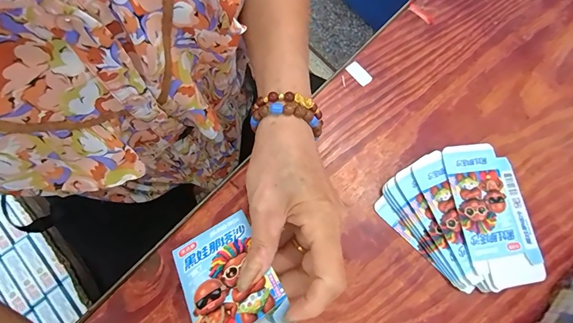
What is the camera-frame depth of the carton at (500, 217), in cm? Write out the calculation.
Opposite edges: (472, 144), (515, 286)
Real span parallel to the image plane ≈ 15.8 cm
Apparent span = √((515 − 472)² + (286 − 144)²) = 148 px
Focal length ≈ 340 px
Distance = focal length × real span ÷ apparent span = 340 × 15.8 ÷ 148 = 36.3 cm
